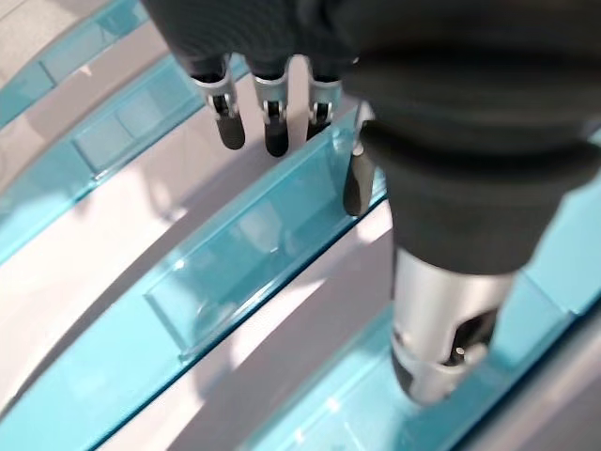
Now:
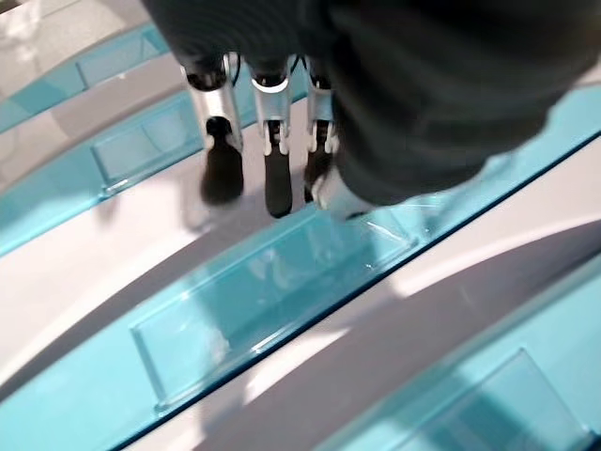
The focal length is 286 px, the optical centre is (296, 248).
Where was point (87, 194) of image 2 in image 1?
[79, 185]
